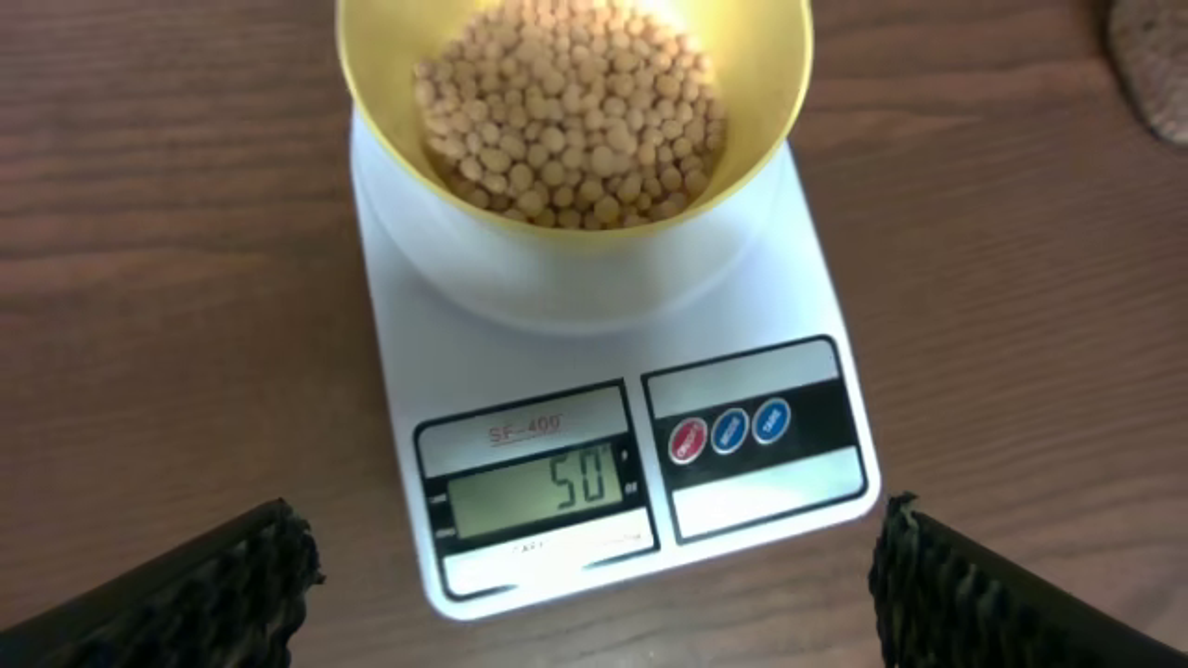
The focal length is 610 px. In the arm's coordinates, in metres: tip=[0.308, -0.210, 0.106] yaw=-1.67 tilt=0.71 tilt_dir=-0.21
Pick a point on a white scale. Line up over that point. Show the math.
White scale: pixel (624, 453)
Spot straight below the gripper: (565, 519)
Gap right in the image ~ 0.018 m
Gap up in the image ~ 0.021 m
Image right, in the arm's axes = (cos(yaw), sin(yaw)) = (cos(-1.67), sin(-1.67)) = (-0.099, -0.995)
Image up, in the arm's axes = (-sin(yaw), cos(yaw)) = (0.995, -0.099)
Move = gap right * image right + gap up * image up = 0.018 * (-0.099, -0.995) + 0.021 * (0.995, -0.099) = (0.019, -0.020) m
Goal = tip + move = (0.308, -0.210) + (0.019, -0.020) = (0.327, -0.230) m
Length of the move = sqrt(0.019**2 + (-0.020)**2) = 0.028 m
Lined up before moving (within 0.02 m)? 0.028 >= 0.02, so no
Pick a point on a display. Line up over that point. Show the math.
Display: pixel (554, 485)
Spot straight below the gripper: (565, 519)
Gap right in the image ~ -0.004 m
Gap up in the image ~ 0.011 m
Image right, in the arm's axes = (cos(yaw), sin(yaw)) = (cos(-1.67), sin(-1.67)) = (-0.099, -0.995)
Image up, in the arm's axes = (-sin(yaw), cos(yaw)) = (0.995, -0.099)
Move = gap right * image right + gap up * image up = -0.004 * (-0.099, -0.995) + 0.011 * (0.995, -0.099) = (0.011, 0.003) m
Goal = tip + move = (0.308, -0.210) + (0.011, 0.003) = (0.319, -0.207) m
Length of the move = sqrt(0.011**2 + 0.003**2) = 0.011 m
Lined up before moving (within 0.02 m)? 0.011 < 0.02, so yes
